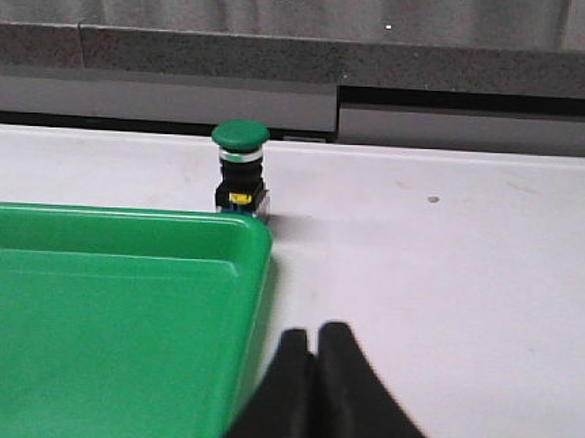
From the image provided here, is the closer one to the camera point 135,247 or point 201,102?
point 135,247

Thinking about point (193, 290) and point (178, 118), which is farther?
point (178, 118)

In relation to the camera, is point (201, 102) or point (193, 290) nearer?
point (193, 290)

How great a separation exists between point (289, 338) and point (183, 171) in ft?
1.509

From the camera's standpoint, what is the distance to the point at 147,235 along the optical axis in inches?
17.44

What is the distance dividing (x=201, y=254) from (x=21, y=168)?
21.0 cm

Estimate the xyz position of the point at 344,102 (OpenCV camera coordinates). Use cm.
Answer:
(4.6, -10.5, 59.5)

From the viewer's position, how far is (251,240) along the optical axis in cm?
42.9

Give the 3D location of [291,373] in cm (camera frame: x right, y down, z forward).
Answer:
(0.0, 2.2, 9.5)

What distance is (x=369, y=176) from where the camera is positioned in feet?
1.804

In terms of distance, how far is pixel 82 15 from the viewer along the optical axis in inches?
23.58

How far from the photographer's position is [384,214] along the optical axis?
49.8 centimetres

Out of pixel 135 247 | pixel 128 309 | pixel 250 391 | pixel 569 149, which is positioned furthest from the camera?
pixel 569 149

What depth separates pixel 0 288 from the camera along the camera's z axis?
41.9cm

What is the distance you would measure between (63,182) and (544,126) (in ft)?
1.341

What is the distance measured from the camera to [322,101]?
1.946 ft

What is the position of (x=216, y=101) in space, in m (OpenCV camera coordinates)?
(-0.069, -0.107, 0.606)

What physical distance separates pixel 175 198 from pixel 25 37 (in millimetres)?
209

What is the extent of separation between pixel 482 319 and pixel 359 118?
25.6 cm

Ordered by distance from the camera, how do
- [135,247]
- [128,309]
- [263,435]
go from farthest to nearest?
[135,247], [128,309], [263,435]

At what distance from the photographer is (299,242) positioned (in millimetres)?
467

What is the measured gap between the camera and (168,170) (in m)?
0.558

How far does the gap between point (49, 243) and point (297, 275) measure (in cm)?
16.7
